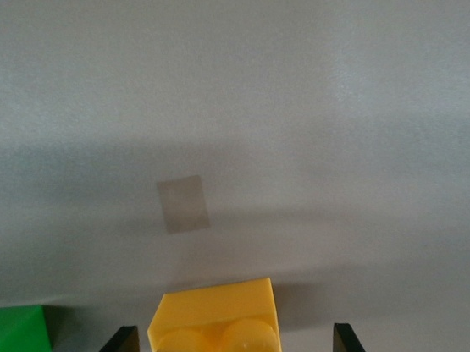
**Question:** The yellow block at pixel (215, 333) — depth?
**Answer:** 0.162 m

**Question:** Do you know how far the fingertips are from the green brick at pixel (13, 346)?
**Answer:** 0.113 m

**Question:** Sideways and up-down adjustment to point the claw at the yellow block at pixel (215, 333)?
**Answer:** left 0.011 m; down 0.001 m

